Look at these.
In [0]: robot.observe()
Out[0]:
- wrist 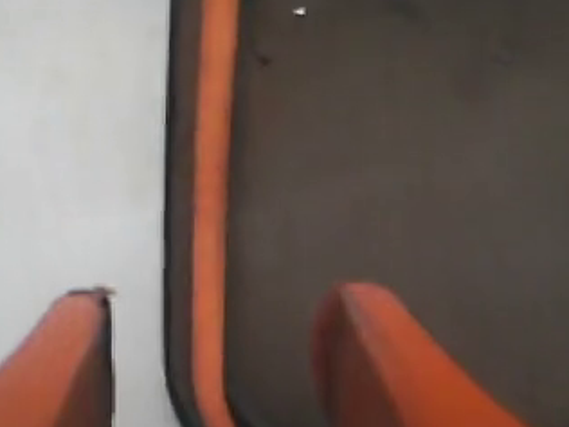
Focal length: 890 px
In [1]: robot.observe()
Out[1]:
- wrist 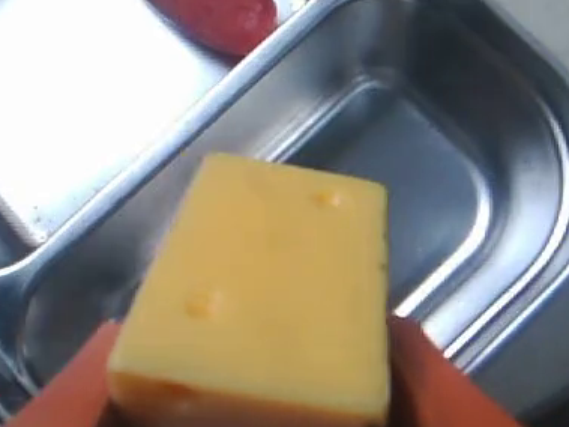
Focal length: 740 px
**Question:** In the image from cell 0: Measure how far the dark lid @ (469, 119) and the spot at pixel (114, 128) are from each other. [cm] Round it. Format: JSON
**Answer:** {"result_cm": 7}

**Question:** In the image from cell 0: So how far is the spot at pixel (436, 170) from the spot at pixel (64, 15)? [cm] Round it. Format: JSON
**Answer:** {"result_cm": 8}

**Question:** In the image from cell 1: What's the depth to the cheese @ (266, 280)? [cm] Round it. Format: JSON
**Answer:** {"result_cm": 10}

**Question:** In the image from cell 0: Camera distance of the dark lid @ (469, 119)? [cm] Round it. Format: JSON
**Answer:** {"result_cm": 19}

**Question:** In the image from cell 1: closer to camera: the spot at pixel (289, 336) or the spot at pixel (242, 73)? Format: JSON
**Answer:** {"result": "spot at pixel (289, 336)"}

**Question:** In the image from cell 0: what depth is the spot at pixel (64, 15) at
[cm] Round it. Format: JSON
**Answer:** {"result_cm": 16}

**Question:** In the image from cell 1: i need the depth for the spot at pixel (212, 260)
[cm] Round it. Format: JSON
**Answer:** {"result_cm": 10}

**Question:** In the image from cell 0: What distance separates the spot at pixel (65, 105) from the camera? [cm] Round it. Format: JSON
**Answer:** {"result_cm": 17}

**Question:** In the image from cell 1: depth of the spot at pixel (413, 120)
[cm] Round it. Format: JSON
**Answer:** {"result_cm": 23}

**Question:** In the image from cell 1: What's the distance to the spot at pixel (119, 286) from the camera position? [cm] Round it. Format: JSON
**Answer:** {"result_cm": 23}

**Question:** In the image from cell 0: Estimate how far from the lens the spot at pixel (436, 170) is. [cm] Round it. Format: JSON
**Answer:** {"result_cm": 19}

